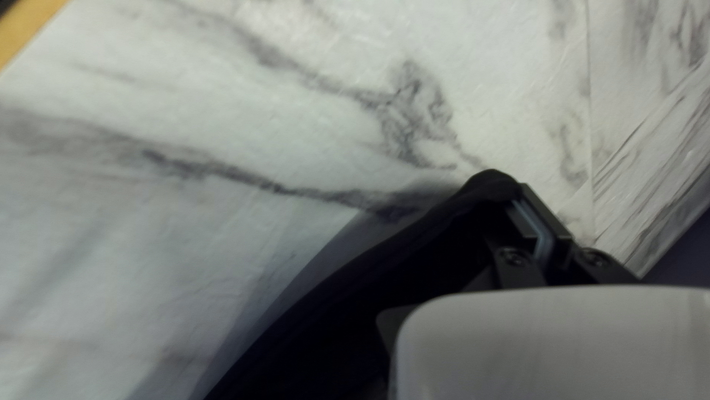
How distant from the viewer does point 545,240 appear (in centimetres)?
11.9

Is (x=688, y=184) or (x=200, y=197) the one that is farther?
(x=688, y=184)

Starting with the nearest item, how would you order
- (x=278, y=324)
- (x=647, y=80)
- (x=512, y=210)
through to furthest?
(x=512, y=210)
(x=278, y=324)
(x=647, y=80)

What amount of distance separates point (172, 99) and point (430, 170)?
126 millimetres

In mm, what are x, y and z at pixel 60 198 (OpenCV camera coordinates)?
(-80, -1, 111)

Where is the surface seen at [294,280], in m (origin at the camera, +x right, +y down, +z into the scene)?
(-0.023, 0.036, 0.183)

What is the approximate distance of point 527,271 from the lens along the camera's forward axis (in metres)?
0.108

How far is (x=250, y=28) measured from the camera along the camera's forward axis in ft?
0.378

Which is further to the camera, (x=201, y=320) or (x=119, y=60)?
(x=201, y=320)

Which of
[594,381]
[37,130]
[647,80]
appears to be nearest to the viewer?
[594,381]

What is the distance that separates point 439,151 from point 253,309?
116 mm

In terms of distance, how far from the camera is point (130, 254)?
0.428 feet

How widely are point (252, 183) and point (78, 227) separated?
0.055 m

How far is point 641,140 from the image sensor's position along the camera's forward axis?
1.108ft

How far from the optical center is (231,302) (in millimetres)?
168

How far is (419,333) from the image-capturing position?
0.074 metres

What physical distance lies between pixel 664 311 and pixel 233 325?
0.154 m

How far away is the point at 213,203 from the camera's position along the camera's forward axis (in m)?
0.139

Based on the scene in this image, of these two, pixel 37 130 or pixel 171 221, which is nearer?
pixel 37 130

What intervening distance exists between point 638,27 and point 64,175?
12.02 inches

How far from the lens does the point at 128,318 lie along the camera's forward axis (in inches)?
5.63

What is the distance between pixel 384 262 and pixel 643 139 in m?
0.313

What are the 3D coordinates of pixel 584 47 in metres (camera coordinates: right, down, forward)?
(0.134, -0.086, 0.217)
